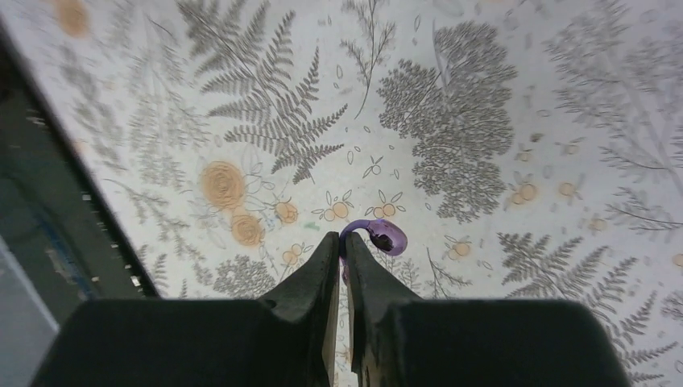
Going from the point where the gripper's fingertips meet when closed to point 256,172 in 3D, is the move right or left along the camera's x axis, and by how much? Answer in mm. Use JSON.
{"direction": "left", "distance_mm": 68}

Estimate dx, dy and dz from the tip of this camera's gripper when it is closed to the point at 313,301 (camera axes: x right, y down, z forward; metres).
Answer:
(-0.006, 0.004, -0.074)

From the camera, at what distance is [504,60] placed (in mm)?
219

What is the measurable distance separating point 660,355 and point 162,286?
1.327 feet

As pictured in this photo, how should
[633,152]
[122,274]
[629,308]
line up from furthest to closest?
[122,274] → [629,308] → [633,152]

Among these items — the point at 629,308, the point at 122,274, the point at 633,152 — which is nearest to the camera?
the point at 633,152

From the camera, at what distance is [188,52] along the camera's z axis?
0.26m

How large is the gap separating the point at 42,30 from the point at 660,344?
1.730ft

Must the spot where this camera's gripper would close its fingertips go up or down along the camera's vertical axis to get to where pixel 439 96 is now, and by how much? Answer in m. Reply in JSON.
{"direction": "up", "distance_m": 0.086}

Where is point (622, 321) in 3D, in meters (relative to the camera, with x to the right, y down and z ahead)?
(0.199, 0.089, 0.247)

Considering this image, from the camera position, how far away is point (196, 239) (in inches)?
11.83

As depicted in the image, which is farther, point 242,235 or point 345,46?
point 242,235

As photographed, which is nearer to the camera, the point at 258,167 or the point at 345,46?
the point at 345,46

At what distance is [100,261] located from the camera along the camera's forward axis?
1.074 feet

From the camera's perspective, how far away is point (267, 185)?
0.899 feet

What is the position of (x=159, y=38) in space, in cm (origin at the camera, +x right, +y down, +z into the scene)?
(-14.0, -12.0, 26.0)

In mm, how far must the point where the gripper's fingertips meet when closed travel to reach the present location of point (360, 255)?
38

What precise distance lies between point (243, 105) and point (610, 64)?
0.24 metres

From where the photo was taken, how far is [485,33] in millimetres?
218

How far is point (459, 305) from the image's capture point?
0.03 metres

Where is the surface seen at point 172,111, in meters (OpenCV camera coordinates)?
(-0.136, -0.068, 0.274)

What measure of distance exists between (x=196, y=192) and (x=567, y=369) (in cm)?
29.6

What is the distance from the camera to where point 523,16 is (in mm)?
211

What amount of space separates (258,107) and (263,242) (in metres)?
0.11

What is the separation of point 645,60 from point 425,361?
0.864ft

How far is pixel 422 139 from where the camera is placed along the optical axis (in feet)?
0.79
